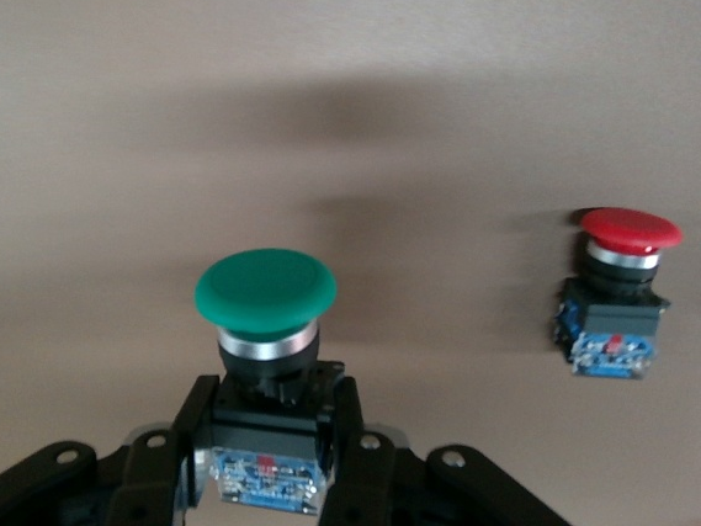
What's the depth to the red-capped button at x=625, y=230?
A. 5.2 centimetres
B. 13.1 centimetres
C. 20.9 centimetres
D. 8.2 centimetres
C
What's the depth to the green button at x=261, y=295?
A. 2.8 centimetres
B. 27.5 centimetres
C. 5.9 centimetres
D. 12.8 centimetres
D
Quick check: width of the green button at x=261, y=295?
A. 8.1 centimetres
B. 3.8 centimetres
B
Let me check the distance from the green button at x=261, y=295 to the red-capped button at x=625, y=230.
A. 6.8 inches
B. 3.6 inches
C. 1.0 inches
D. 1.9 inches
A
